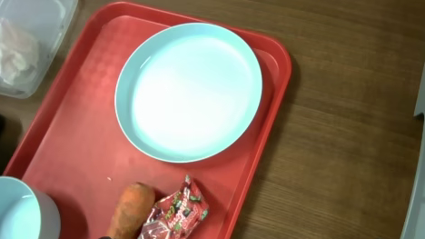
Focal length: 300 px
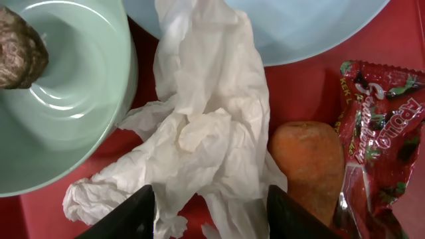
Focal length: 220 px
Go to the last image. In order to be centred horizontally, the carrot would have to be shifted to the left.
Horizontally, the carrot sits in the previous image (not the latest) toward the left.
